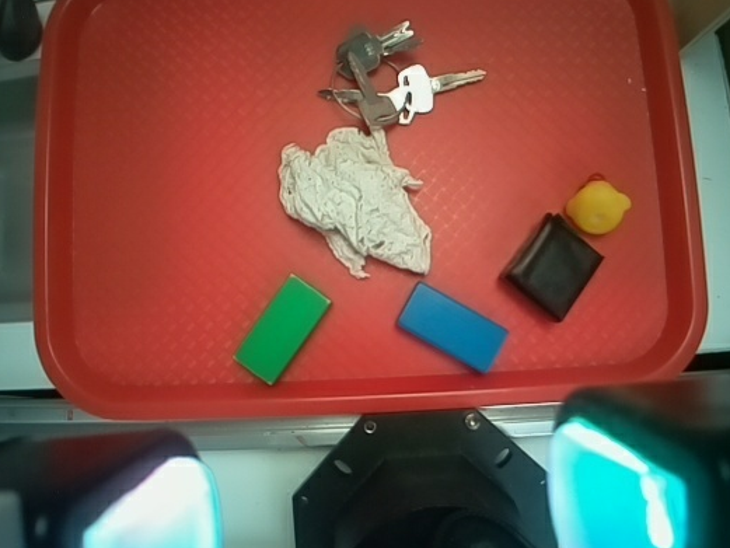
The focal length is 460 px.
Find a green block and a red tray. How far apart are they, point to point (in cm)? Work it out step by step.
Green block: at (282, 330), depth ≈ 27.1 cm
Red tray: at (102, 373), depth ≈ 28.1 cm
Offset across the image ≈ 12.0 cm
Depth offset = 28.1 − 27.1 = 1.0 cm
Straight-line distance = √(offset across the image² + depth offset²) = √(12.0² + 1.0²) = 12.0 cm
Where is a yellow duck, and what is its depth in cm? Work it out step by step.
Location: (598, 208)
Opposite edges: (577, 229), (617, 189)
Size in pixels = √((617 − 577)² + (229 − 189)²) = 57 px
True size ≈ 3.2 cm
Distance from the camera = focal length × true size / size in pixels = 460 × 3.2 / 57 = 25.8 cm
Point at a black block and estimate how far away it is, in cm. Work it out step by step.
Location: (552, 265)
Opposite edges: (529, 299), (579, 235)
Size in pixels = √((579 − 529)² + (299 − 235)²) = 81 px
True size ≈ 4.9 cm
Distance from the camera = focal length × true size / size in pixels = 460 × 4.9 / 81 = 27.8 cm
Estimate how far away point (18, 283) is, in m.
0.293
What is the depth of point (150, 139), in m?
0.290
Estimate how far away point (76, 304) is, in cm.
28.3
